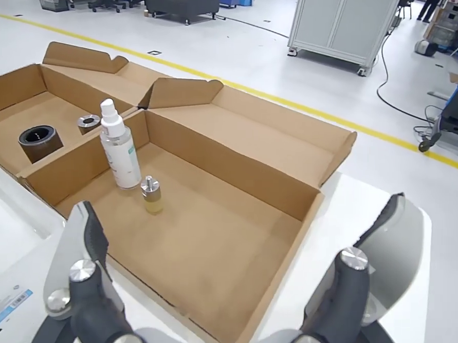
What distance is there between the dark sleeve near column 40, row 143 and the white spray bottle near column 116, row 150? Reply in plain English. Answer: Around 0.118 m, point to point.
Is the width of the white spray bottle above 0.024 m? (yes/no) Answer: yes
